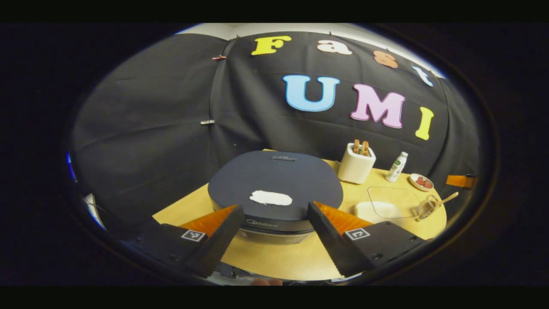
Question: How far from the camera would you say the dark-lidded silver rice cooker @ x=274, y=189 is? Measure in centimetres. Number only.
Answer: 23.2

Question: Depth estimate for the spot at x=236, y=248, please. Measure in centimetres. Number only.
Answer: 25.5

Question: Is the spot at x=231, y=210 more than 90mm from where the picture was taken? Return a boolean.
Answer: True

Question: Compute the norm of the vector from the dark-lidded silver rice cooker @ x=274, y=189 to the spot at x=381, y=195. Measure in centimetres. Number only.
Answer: 55.7

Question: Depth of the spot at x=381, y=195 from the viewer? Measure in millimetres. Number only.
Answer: 457

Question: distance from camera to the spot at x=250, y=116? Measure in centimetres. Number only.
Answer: 88.0

